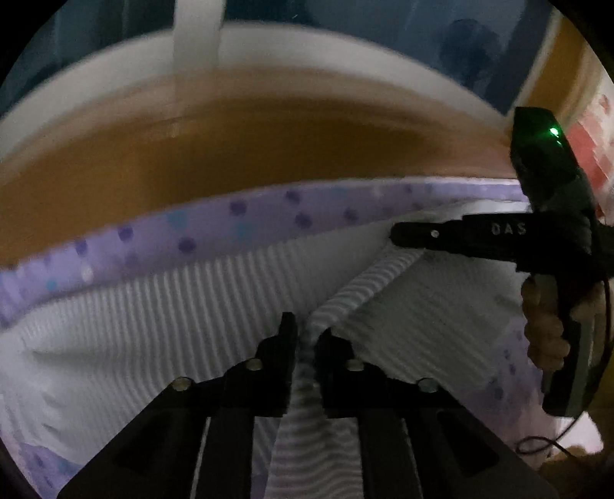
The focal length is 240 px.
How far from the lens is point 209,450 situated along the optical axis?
0.134 ft

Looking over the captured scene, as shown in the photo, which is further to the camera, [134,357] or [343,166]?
[343,166]

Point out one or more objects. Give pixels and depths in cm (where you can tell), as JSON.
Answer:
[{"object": "garment", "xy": [161, 307], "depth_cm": 11.8}, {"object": "headboard", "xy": [230, 153], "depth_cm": 14.5}, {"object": "window", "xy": [345, 23]}, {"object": "bedsheet", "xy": [230, 227], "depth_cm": 15.2}]

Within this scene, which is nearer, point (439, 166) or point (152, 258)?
point (152, 258)

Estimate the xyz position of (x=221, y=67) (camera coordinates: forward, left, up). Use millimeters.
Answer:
(156, 80, 180)

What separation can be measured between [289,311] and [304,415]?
61 millimetres

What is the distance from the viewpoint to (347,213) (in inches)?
7.16

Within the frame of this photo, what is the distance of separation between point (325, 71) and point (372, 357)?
274 mm

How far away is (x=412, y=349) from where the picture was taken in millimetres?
137

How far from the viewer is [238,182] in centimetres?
16.4

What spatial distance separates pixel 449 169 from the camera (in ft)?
0.84

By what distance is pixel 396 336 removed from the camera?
141 mm

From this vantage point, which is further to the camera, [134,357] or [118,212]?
[118,212]

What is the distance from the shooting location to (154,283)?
0.12m

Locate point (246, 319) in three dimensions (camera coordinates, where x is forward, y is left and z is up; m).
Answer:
(0.127, 0.034, -0.034)

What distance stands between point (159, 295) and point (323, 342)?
9.9cm

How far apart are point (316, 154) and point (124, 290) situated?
170 millimetres

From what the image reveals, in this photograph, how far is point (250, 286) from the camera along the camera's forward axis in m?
0.14
